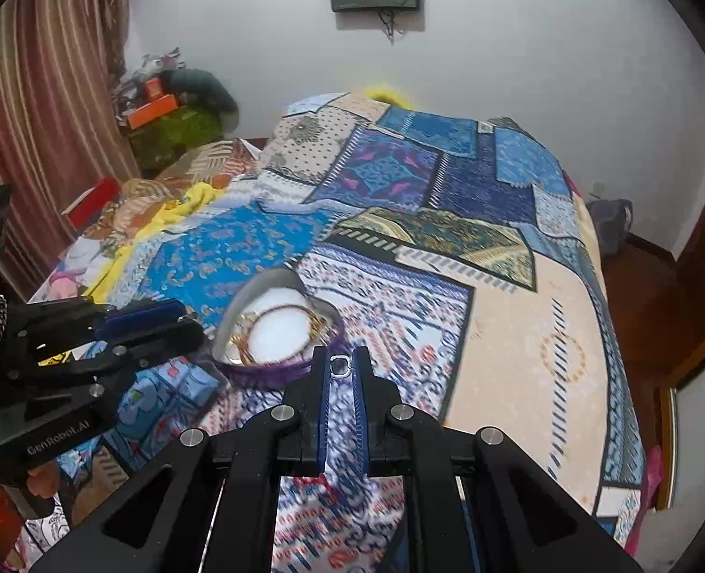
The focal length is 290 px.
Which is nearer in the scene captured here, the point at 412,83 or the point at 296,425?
the point at 296,425

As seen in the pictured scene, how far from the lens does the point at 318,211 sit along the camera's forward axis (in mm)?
411

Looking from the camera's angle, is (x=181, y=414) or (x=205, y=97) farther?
(x=205, y=97)

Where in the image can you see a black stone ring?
(340, 366)

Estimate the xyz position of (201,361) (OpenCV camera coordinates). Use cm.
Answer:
(-12.6, 6.4, 21.6)

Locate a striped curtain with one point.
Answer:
[38,91]

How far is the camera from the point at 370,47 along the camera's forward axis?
1.011m

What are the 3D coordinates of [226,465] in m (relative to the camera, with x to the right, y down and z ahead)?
(-0.032, 0.047, 0.061)

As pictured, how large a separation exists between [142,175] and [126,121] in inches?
16.18

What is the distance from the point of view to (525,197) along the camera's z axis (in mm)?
487

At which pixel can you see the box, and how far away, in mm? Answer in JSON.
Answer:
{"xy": [268, 279], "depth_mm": 245}

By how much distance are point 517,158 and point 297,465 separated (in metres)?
0.694

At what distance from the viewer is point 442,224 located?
1.162 ft

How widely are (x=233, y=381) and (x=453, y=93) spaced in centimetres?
141.6

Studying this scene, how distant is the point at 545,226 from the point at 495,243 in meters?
0.221

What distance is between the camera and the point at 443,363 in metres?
0.217

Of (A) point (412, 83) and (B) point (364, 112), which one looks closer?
(B) point (364, 112)

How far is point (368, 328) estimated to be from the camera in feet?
0.790

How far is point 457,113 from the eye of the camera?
1.139 m

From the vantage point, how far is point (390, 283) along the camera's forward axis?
10.75 inches
